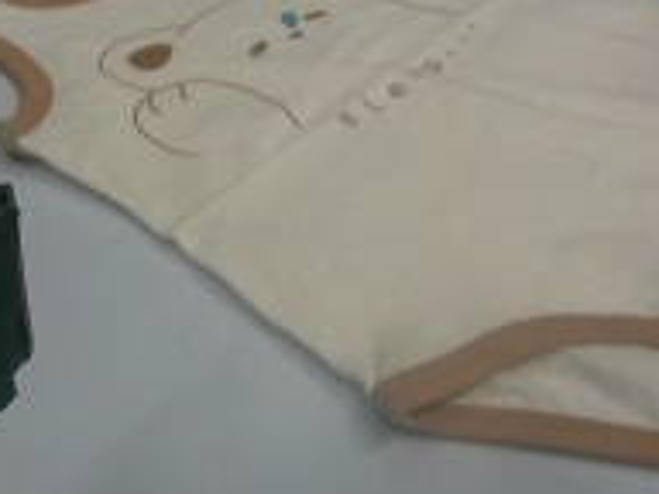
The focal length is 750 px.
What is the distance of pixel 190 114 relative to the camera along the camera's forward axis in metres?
0.306

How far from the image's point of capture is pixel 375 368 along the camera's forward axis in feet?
0.695

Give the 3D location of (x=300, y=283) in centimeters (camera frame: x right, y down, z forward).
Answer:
(-0.9, 1.1, 23.6)

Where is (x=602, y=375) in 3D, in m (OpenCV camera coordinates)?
(0.075, 0.035, 0.208)

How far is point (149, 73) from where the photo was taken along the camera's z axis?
1.089ft

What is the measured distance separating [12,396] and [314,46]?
11.10 inches

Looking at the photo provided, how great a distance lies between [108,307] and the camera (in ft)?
0.767

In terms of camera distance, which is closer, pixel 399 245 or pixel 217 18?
pixel 399 245

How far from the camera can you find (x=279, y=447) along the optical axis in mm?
198

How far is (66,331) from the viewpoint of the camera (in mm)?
228

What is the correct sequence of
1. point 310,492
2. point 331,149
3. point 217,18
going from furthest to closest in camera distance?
point 217,18 > point 331,149 > point 310,492

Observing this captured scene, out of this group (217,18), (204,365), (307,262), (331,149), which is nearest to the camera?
(204,365)

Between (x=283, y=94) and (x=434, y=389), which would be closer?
(x=434, y=389)

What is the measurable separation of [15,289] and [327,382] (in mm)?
134

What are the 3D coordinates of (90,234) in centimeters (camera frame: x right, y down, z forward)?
(-8.3, -0.4, 25.7)

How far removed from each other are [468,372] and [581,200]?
0.091 m

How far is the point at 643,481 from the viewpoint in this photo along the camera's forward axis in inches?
7.38

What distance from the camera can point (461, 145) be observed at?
0.285 m

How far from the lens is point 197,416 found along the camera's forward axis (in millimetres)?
205

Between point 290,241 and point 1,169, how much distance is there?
12.3cm

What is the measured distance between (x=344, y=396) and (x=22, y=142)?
175mm
